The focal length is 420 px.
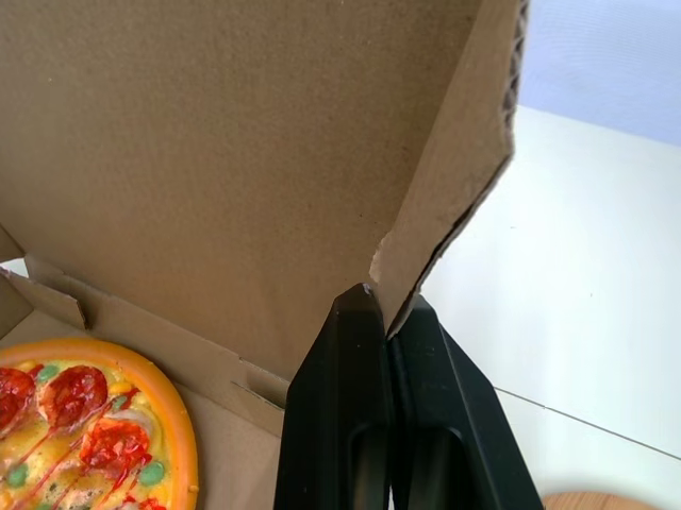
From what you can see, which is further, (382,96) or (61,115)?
(61,115)

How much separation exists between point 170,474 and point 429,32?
0.223m

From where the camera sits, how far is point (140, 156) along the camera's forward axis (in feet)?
0.434

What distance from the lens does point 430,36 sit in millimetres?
69

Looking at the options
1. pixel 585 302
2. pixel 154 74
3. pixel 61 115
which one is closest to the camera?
pixel 154 74

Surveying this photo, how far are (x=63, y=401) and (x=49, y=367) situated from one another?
2.4 centimetres

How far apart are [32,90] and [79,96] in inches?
0.85

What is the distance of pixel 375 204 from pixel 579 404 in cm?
23.4

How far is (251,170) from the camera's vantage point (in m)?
0.114

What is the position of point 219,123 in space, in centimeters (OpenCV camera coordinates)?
(-3.2, -3.4, 10.7)

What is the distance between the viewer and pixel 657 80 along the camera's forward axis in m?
0.441

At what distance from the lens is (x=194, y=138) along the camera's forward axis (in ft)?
0.380

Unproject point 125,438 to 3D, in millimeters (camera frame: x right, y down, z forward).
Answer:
(-111, 93, 212)

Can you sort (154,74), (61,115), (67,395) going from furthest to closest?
(67,395), (61,115), (154,74)

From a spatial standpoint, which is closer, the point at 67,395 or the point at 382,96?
the point at 382,96

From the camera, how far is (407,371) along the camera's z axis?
64 mm

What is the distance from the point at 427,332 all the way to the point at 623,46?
51.5cm

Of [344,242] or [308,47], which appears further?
[344,242]

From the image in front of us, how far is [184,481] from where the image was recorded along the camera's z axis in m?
0.204

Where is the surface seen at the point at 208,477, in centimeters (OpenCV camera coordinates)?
(-6.9, 11.3, 21.2)

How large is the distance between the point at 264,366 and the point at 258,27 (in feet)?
0.523

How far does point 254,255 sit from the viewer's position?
0.470 ft

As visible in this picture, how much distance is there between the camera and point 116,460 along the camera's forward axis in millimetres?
206
